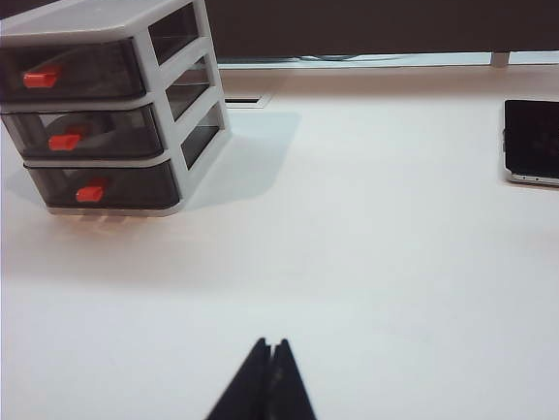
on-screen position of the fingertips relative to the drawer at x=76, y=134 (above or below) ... below
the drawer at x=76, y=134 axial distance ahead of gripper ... 25.3 centimeters
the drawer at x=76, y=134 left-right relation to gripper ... left
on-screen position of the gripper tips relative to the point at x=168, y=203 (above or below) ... below
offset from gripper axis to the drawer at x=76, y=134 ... left 18.5 centimeters, down 6.6 centimeters
